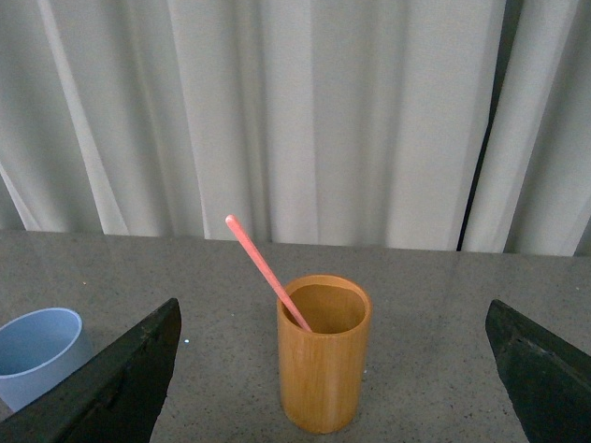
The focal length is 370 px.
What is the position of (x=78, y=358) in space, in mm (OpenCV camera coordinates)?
(-194, 122, 327)

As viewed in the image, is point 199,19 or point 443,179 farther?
point 443,179

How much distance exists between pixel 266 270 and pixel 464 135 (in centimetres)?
37.7

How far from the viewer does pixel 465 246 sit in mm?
637

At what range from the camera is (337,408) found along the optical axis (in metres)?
0.336

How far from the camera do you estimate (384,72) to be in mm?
529

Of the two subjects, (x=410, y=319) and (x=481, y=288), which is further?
(x=481, y=288)

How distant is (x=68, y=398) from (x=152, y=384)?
2.2 cm

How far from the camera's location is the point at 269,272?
310 millimetres

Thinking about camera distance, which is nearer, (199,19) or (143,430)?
(143,430)

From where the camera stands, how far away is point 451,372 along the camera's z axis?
1.341 ft

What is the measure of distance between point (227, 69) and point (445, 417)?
497mm

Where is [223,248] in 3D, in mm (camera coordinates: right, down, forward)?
(-124, 46, 647)

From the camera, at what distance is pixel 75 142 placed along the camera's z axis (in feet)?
2.077

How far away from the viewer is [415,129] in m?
0.533

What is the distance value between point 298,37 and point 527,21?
0.285 metres

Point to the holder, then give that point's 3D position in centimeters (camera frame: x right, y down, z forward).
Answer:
[324, 380], at (2.4, 13.5, 31.3)

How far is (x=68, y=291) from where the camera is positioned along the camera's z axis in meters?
0.554

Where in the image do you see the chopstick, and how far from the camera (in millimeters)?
(268, 272), 309 millimeters

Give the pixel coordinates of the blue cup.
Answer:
(34, 353)
